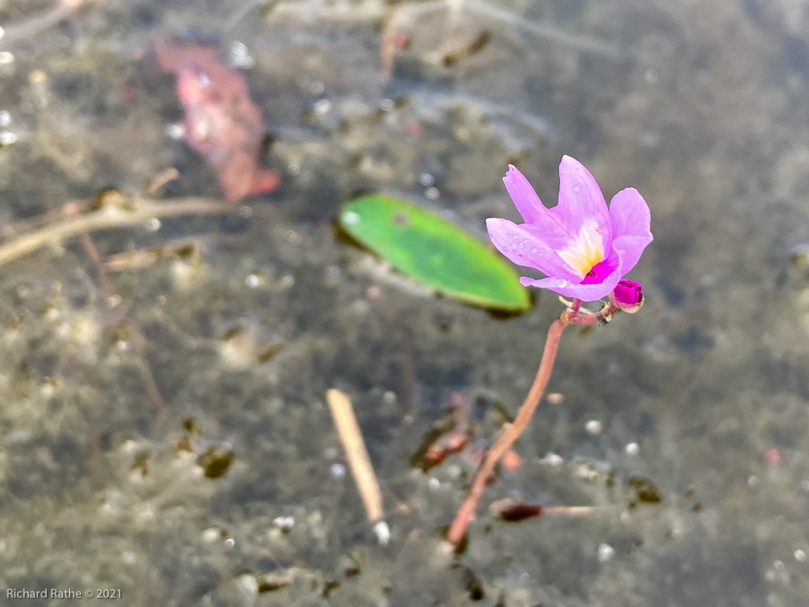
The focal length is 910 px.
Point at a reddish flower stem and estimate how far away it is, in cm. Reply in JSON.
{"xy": [519, 421], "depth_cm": 7.3}
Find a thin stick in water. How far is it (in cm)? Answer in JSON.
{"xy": [358, 459], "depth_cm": 9.1}
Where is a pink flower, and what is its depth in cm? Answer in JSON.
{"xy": [574, 234], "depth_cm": 6.3}
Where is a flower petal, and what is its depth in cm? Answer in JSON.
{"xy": [576, 288], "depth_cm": 5.8}
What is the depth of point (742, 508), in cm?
8.9
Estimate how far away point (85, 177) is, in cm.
10.5
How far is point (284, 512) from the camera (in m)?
0.09
